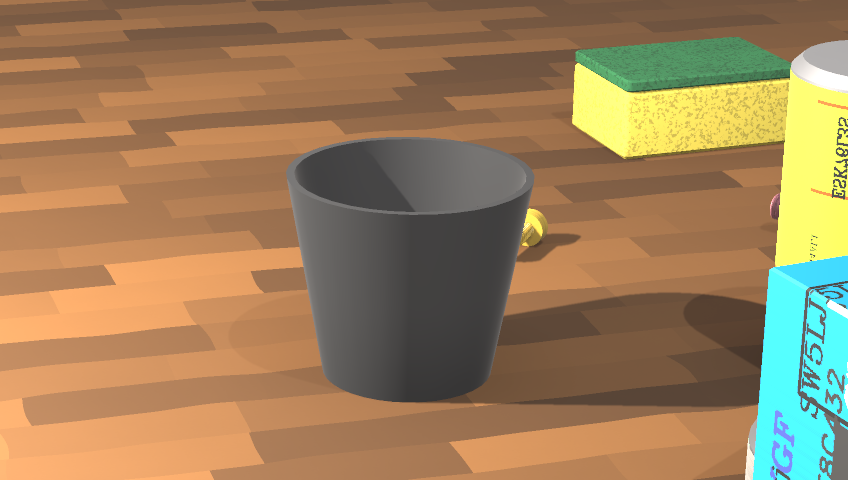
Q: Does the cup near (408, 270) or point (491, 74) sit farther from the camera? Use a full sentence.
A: Between the cup near (408, 270) and point (491, 74), the one lying at greater depth is point (491, 74).
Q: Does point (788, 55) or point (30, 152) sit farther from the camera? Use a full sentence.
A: Between point (788, 55) and point (30, 152), the one lying at greater depth is point (788, 55).
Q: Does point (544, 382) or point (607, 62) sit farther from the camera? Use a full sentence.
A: Between point (544, 382) and point (607, 62), the one lying at greater depth is point (607, 62).
